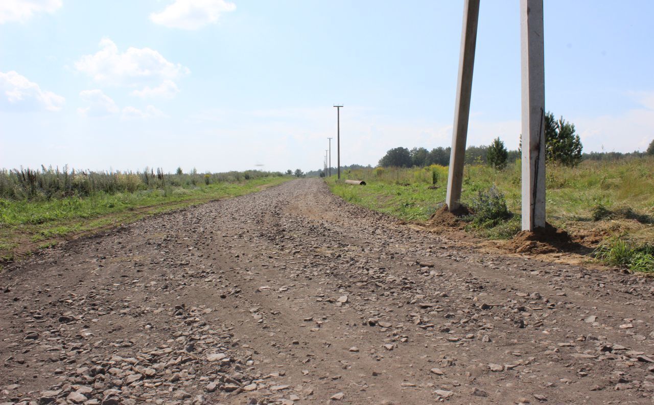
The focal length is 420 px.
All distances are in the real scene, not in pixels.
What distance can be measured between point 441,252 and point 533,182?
2.07 metres

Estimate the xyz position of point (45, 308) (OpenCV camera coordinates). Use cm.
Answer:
(-336, 126, 502)

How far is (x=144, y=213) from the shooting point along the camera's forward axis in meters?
15.8

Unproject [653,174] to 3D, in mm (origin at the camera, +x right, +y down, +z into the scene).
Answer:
(9005, -762, 11602)

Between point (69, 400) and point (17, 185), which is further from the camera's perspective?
point (17, 185)

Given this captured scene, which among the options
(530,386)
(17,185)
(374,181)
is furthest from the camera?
(374,181)

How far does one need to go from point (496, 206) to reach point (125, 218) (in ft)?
37.7

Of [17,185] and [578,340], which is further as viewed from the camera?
[17,185]

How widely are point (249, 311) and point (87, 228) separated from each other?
30.3ft

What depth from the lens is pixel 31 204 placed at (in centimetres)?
1533

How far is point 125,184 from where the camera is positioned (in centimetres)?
2452

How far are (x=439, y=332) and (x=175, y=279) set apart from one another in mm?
3939

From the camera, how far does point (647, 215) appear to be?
7.42 meters

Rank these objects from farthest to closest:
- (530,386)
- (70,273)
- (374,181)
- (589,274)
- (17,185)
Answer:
(374,181) → (17,185) → (70,273) → (589,274) → (530,386)

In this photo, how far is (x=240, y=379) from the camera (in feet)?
10.6

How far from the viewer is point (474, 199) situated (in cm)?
1062

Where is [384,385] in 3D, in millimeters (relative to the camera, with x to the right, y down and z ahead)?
(416, 1327, 3041)

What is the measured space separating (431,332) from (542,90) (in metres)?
5.59

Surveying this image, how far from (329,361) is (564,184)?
1199cm

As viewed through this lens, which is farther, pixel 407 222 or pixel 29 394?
pixel 407 222

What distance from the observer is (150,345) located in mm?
3887

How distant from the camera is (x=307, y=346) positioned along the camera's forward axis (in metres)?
3.76

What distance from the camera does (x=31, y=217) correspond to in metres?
12.1
